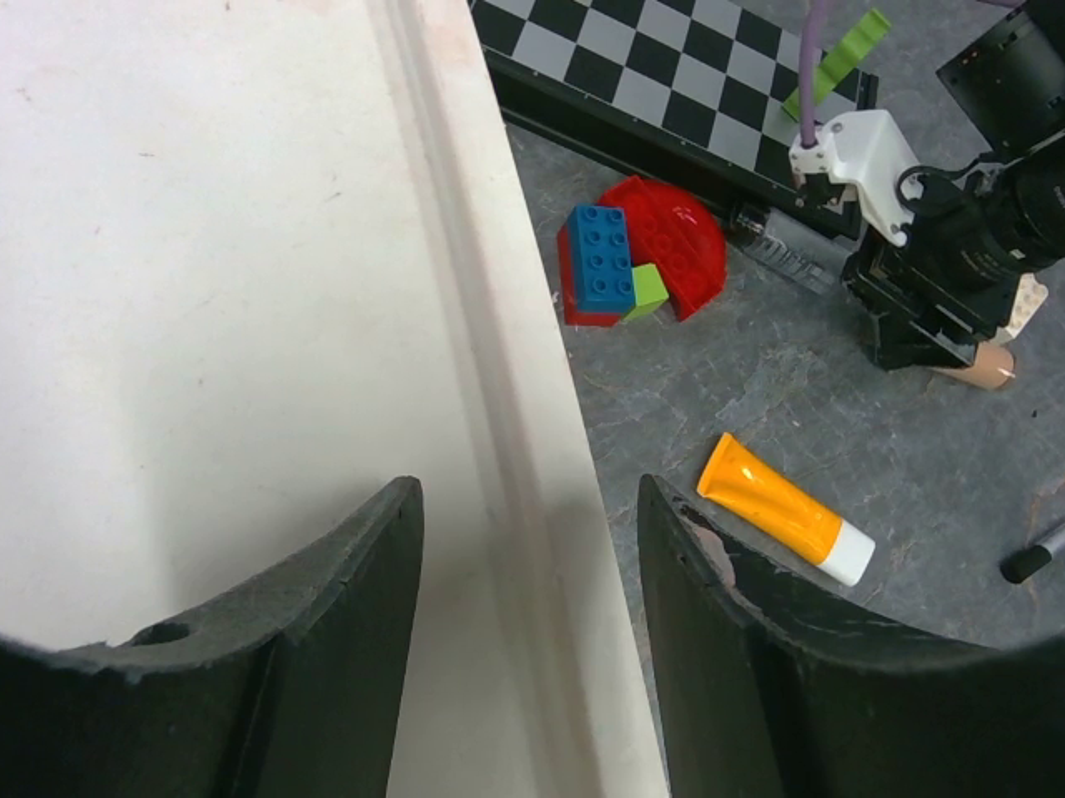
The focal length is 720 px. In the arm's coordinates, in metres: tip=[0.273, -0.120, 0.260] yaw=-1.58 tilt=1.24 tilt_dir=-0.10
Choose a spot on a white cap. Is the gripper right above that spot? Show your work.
White cap: at (847, 556)
Where the gripper would land: (521, 495)
Error right in the image ≈ 0.265 m
Error up in the image ≈ 0.024 m, after correcting for the viewing angle (in raw pixels, the point is below the landing spot)
Image right, in the arm's axes = (cos(yaw), sin(yaw)) = (cos(-1.58), sin(-1.58)) = (-0.009, -1.000)
Image up, in the arm's axes = (-sin(yaw), cos(yaw)) = (1.000, -0.009)
Move = error right * image right + error up * image up = 0.265 * (-0.009, -1.000) + 0.024 * (1.000, -0.009) = (0.022, -0.265) m
Goal = tip + move = (0.273, -0.120) + (0.022, -0.265) = (0.295, -0.385) m
Length of the move = sqrt(0.022^2 + (-0.265)^2) = 0.266 m
Lined up (within 0.02 m)? 0.266 >= 0.02, so no
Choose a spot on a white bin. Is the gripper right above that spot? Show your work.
White bin: at (153, 300)
Where the gripper would land: (521, 495)
Error right in the image ≈ -0.078 m
Error up in the image ≈ 0.037 m
Image right, in the arm's axes = (cos(yaw), sin(yaw)) = (cos(-1.58), sin(-1.58)) = (-0.009, -1.000)
Image up, in the arm's axes = (-sin(yaw), cos(yaw)) = (1.000, -0.009)
Move = error right * image right + error up * image up = -0.078 * (-0.009, -1.000) + 0.037 * (1.000, -0.009) = (0.038, 0.078) m
Goal = tip + move = (0.273, -0.120) + (0.038, 0.078) = (0.311, -0.042) m
Length of the move = sqrt(0.038^2 + 0.078^2) = 0.087 m
Lined up (within 0.02 m)? 0.087 >= 0.02, so no
